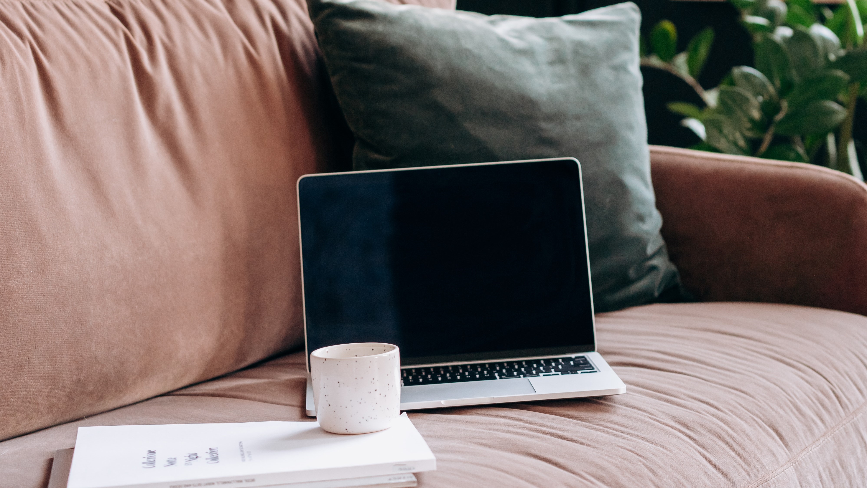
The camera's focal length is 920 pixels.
(1) I want the depth gap: how far behind the mug rim @ (355, 345) is the laptop @ (456, 278)?
Solution: The laptop @ (456, 278) is farther by 222 millimetres.
(2) I want the depth gap: how far behind the ceramic cup @ (356, 386) is the laptop trackpad @ (466, 390)?
Solution: The laptop trackpad @ (466, 390) is farther by 154 millimetres.
(3) I want the depth gap: how far behind the spot at pixel (3, 188) is the spot at pixel (214, 253)?
Solution: The spot at pixel (214, 253) is farther by 149 millimetres.
(4) Where along the depth axis is the spot at pixel (597, 68), counting from the camera?
Solution: The spot at pixel (597, 68) sits about 1202 millimetres away.
(5) How far back from the lens is the spot at pixel (30, 298)?
Solution: Looks like 854 millimetres.
(6) Based on this photo, what's the distance between the laptop trackpad @ (466, 390) and the mug rim @ (355, 345)?
Solution: The distance is about 157 millimetres.
